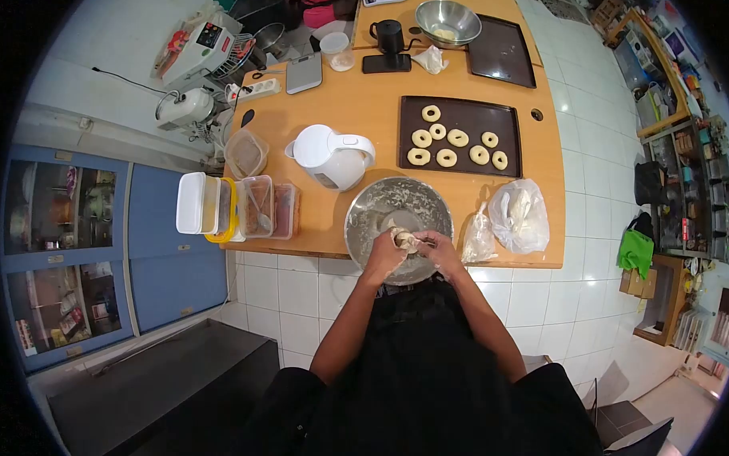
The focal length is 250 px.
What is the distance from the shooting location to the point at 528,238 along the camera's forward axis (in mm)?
547

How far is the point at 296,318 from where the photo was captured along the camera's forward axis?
1.505m

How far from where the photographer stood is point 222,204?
1.927ft

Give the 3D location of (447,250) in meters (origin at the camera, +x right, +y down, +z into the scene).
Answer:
(0.171, 0.045, 0.484)

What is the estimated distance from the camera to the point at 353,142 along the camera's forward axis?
19.82 inches

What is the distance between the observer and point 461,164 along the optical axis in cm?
65.4

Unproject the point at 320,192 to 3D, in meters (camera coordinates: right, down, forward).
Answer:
(-0.136, -0.109, 0.749)

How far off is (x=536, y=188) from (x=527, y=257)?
0.205 m

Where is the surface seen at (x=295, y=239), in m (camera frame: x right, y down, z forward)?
(-0.214, 0.033, 0.742)

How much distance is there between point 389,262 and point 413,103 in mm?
495

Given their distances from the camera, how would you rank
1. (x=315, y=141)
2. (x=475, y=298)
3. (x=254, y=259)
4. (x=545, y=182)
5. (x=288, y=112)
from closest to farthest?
(x=475, y=298), (x=315, y=141), (x=545, y=182), (x=288, y=112), (x=254, y=259)

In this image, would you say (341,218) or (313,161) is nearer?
(313,161)

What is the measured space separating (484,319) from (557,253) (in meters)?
0.430

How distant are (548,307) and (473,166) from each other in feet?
3.991

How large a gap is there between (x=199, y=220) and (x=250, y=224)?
0.182 metres

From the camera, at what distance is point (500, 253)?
62.7cm

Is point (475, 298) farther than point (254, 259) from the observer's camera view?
No

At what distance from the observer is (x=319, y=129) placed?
511 millimetres

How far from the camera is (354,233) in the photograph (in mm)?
653

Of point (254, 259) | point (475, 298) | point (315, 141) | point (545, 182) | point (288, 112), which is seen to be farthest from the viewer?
point (254, 259)

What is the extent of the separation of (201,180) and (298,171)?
328 millimetres

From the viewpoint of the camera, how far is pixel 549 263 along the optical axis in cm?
58.7

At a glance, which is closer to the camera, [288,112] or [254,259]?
[288,112]
